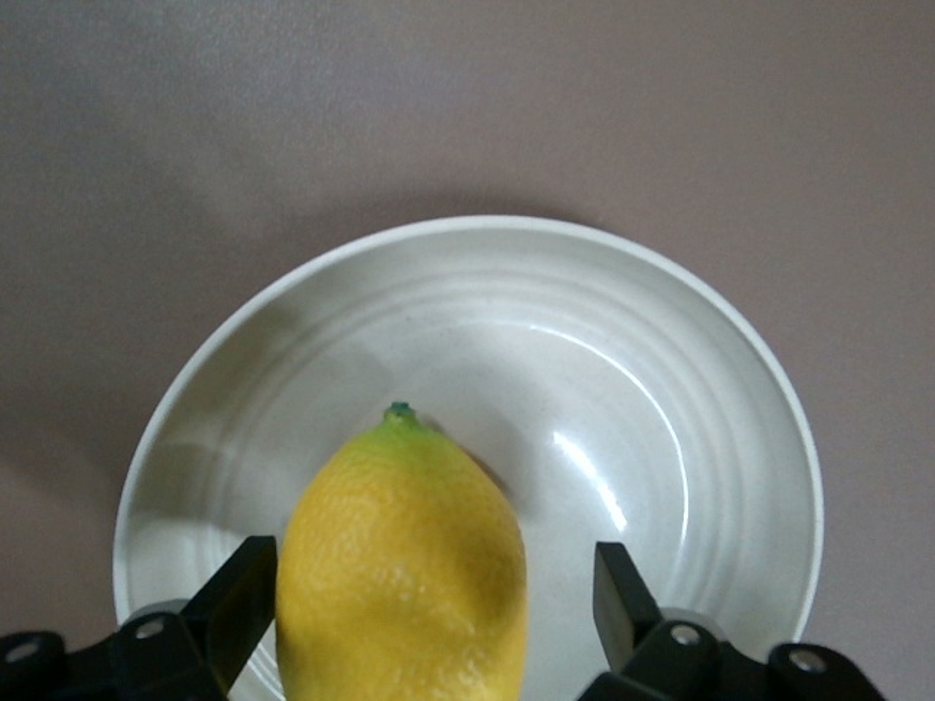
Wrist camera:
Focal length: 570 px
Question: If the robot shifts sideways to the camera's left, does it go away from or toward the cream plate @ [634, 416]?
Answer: Away from

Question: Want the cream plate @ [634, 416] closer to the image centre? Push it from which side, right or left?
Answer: Right

